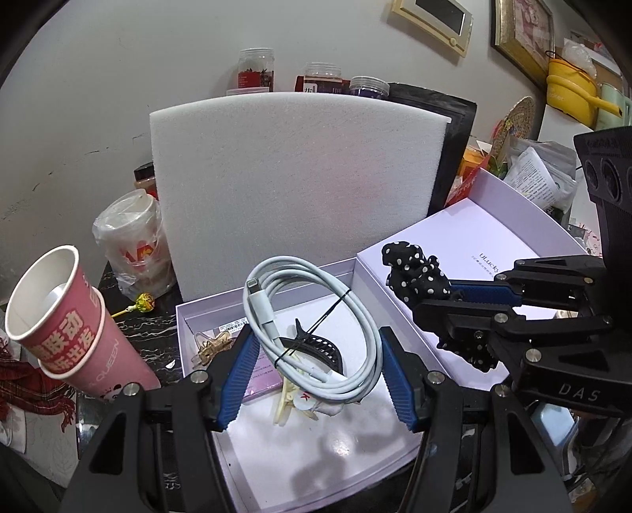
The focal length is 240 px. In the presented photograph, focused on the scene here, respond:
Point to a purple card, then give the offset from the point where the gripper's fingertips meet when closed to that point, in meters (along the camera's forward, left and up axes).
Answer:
(263, 371), offset (0.090, 0.051, -0.069)

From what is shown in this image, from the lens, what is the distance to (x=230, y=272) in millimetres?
285

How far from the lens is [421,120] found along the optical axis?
22.4 cm

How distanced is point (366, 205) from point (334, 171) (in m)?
0.059

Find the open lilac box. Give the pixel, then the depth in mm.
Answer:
[316,466], 167 mm

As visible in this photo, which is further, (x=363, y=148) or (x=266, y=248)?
(x=266, y=248)

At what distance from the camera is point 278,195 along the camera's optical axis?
0.812ft

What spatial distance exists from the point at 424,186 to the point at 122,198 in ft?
1.320

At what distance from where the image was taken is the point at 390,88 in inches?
10.95

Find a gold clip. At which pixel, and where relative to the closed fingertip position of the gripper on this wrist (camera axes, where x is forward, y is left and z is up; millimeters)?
[209,347], offset (75, 99, -42)

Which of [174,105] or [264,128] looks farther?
[174,105]

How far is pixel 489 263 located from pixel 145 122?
1.876ft

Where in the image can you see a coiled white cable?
(356,316)

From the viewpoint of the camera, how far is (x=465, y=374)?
0.178 metres

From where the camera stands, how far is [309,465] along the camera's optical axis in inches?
6.58

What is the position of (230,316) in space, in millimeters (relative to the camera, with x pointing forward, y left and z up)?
(264, 97, -57)

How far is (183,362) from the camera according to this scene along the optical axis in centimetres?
18.2

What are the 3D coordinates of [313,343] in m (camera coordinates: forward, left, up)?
(0.246, 0.002, -0.081)

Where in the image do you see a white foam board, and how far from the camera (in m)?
(300, 190), 0.250 m

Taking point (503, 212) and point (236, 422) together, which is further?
point (503, 212)

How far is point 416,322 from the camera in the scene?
0.400 feet

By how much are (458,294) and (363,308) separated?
0.059 metres

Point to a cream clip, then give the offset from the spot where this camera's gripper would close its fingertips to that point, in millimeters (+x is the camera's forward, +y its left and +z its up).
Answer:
(286, 403), offset (69, 26, -92)
